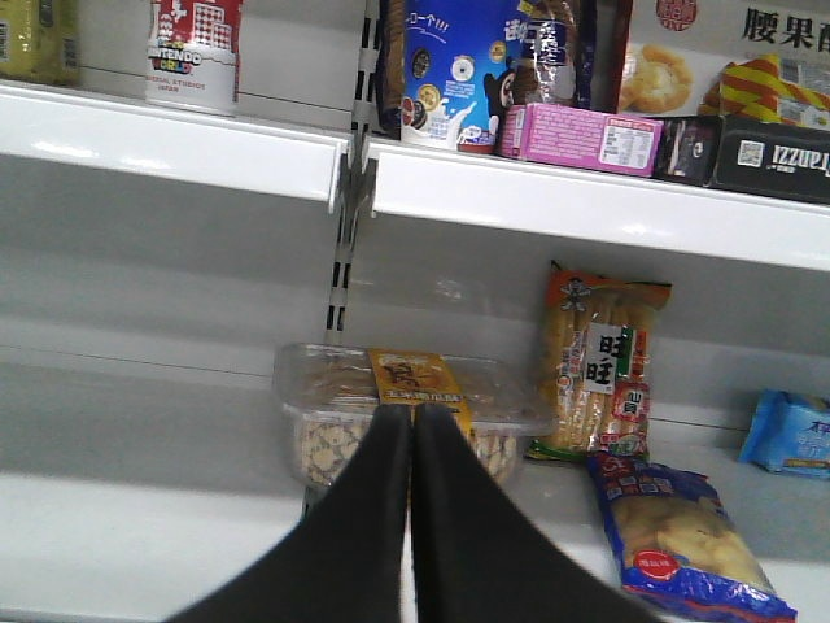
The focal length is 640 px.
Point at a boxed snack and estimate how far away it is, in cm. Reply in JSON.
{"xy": [542, 133], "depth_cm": 38.9}
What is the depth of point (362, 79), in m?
0.64
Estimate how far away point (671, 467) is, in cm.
61.3
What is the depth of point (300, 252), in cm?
67.6
